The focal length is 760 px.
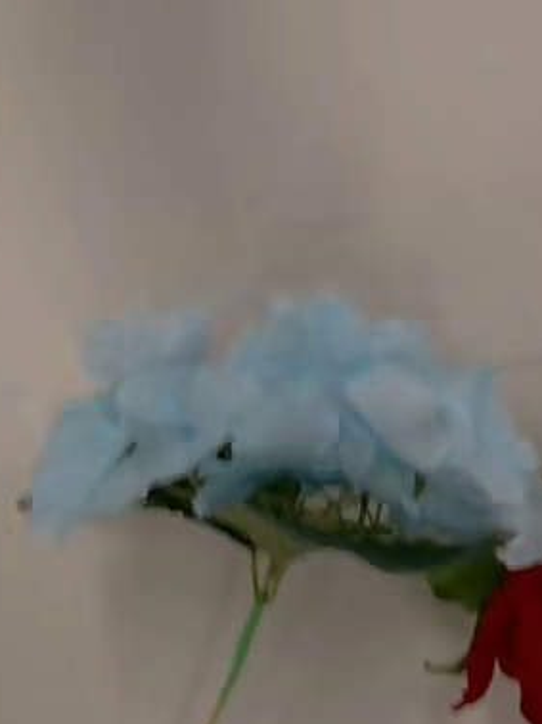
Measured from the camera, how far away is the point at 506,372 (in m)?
0.30

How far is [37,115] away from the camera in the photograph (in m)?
0.43

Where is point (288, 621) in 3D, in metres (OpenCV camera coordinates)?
(0.007, 0.112, 0.314)

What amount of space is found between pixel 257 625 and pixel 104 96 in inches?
10.96

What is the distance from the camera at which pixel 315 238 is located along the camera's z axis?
345 mm

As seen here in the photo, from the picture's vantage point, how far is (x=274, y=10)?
14.93 inches

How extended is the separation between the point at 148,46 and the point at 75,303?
13.6 centimetres

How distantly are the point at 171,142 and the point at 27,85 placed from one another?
0.340 ft

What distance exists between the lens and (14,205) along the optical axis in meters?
0.42

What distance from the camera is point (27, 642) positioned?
0.37 metres

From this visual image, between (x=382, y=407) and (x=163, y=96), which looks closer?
(x=382, y=407)

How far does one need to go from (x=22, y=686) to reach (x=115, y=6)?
351 millimetres

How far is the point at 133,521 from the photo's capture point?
35.5cm

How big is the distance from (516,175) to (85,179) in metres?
0.22

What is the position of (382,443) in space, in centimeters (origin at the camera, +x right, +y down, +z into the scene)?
(3.1, 2.3, 20.9)

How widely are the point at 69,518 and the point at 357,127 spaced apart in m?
0.22

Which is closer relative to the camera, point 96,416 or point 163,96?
point 96,416

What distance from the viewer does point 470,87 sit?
0.33 m

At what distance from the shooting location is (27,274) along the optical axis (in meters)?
0.41

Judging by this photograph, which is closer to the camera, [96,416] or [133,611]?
[96,416]

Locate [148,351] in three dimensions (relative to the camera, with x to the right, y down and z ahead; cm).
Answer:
(-3.9, -0.3, 24.6)
